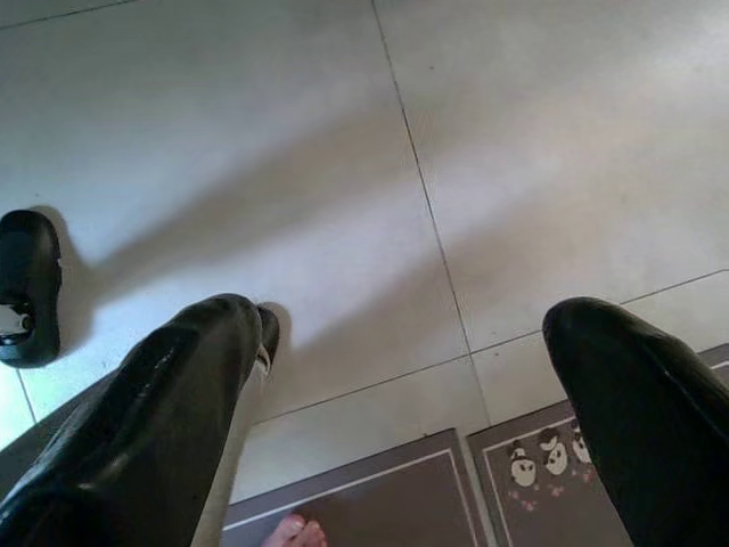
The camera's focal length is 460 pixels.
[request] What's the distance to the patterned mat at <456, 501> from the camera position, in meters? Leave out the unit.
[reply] 0.650
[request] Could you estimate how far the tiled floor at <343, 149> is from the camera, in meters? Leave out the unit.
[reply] 0.625
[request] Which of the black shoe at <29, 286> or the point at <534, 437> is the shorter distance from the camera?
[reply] black shoe at <29, 286>
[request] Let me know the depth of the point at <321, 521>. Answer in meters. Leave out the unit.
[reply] 0.621
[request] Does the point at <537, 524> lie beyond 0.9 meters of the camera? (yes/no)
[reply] No.
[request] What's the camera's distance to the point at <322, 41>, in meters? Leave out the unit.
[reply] 0.613
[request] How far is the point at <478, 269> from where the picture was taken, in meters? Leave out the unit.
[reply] 0.653
